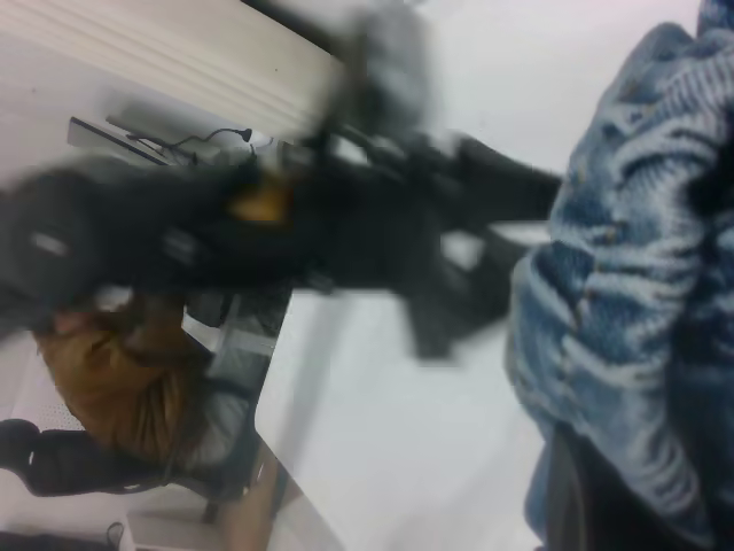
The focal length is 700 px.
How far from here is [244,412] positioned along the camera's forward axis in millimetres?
2288

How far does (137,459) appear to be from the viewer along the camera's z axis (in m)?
2.300

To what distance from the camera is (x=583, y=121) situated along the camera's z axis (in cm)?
51.4

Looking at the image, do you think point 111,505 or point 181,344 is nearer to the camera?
point 181,344

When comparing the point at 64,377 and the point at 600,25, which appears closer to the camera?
the point at 600,25

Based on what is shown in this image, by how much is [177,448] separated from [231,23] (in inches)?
63.16

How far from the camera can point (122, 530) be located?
3.360m

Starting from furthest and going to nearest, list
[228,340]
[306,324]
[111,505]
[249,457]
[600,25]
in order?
[111,505], [249,457], [228,340], [306,324], [600,25]

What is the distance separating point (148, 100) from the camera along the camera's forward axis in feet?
6.742

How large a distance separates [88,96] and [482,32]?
1.697 meters

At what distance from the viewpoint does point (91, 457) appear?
7.495ft

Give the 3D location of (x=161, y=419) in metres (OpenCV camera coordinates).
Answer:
(-0.633, 0.439, 2.228)

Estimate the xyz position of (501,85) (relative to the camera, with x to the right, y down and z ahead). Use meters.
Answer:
(0.127, -0.176, 0.630)

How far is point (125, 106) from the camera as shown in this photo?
2.102 m

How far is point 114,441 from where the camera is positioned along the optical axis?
7.478 feet

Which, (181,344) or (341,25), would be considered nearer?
(341,25)

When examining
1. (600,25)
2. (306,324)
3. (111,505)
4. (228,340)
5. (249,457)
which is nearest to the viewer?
(600,25)

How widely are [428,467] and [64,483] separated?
198.6cm

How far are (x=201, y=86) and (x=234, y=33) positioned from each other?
0.091 m

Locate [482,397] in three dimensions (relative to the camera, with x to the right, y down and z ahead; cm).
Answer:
(9.3, 8.9, 53.3)

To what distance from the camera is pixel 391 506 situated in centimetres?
60.7

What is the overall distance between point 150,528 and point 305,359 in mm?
2755

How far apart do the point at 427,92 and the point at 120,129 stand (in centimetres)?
171.3
